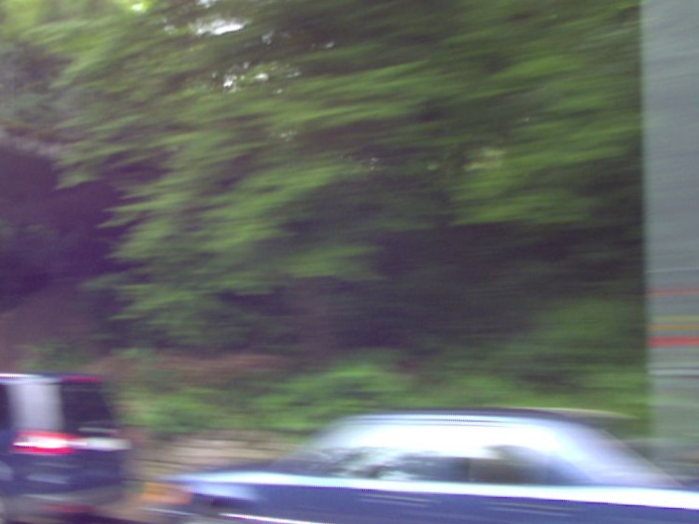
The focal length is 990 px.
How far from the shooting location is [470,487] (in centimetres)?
715

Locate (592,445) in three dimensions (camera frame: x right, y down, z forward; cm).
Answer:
(154, 118, 699)

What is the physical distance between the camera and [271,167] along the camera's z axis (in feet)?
41.9

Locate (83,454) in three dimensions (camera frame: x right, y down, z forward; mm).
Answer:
(-2566, 1829, 9389)

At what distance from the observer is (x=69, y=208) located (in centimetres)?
1878

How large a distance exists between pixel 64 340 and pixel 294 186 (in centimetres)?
823

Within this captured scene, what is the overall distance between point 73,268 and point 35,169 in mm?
7944

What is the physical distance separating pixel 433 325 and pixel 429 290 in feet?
2.08

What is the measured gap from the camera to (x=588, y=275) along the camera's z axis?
15.6 meters

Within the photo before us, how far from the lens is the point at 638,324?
39.4 feet

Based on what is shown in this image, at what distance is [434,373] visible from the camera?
1353cm

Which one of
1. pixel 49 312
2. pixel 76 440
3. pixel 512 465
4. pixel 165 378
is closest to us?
pixel 512 465

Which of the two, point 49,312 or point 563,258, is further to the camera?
point 49,312

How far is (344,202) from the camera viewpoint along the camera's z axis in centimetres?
1208

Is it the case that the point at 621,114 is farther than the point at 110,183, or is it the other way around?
the point at 110,183

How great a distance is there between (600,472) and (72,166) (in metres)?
11.1

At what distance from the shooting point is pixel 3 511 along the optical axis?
29.5 ft

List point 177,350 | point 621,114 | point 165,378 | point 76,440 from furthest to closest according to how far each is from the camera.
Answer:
point 177,350 > point 165,378 > point 621,114 > point 76,440

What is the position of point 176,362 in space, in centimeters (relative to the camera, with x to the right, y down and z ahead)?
(-287, 161, 1649)

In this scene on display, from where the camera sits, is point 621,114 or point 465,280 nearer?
point 621,114

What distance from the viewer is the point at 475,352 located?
1346 centimetres

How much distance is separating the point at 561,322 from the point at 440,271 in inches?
167

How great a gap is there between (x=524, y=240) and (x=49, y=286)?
36.1 ft
